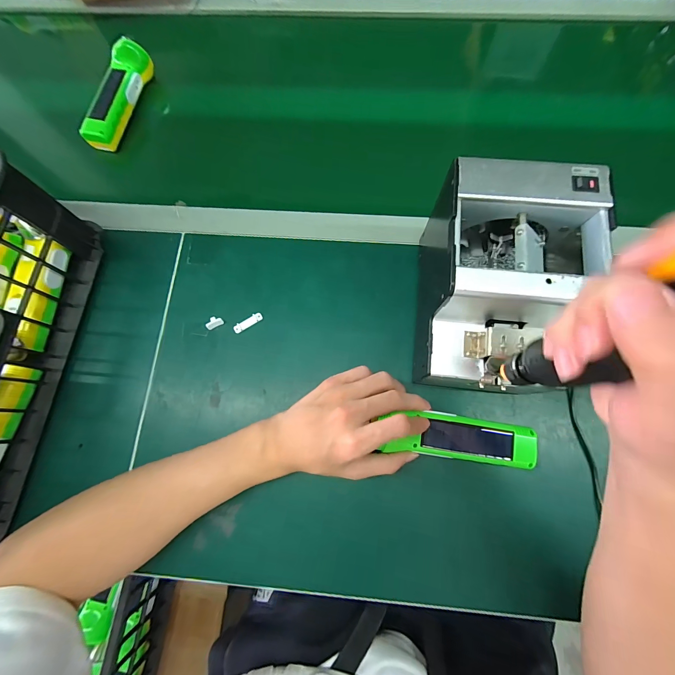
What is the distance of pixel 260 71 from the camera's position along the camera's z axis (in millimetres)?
840

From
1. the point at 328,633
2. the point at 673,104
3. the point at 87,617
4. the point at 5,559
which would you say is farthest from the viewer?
the point at 673,104

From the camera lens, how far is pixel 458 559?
1.145ft

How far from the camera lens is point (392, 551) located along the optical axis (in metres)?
0.37

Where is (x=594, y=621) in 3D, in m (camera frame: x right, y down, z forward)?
(0.196, 0.217, 0.241)

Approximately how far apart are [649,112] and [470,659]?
0.99m

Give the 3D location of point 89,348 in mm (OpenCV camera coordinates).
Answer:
(-306, 13, 390)

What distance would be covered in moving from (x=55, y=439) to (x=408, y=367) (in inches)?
16.38

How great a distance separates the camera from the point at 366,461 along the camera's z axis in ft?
1.02

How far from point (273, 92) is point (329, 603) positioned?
1139 millimetres

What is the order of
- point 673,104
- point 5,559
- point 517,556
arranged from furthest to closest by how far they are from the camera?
point 673,104
point 517,556
point 5,559

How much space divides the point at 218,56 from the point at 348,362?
87.6cm

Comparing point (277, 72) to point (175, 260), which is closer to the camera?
point (175, 260)

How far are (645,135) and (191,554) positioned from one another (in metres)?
1.08

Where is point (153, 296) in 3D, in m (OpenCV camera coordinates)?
(-0.232, -0.052, 0.399)

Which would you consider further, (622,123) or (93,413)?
(622,123)

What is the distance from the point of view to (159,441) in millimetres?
358

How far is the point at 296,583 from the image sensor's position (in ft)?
1.14

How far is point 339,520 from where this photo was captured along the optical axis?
376 mm

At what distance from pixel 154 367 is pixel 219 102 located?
80.9 cm

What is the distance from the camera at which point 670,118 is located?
0.62 meters

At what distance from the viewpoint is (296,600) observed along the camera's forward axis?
14.62 inches

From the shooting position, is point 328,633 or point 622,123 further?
point 622,123
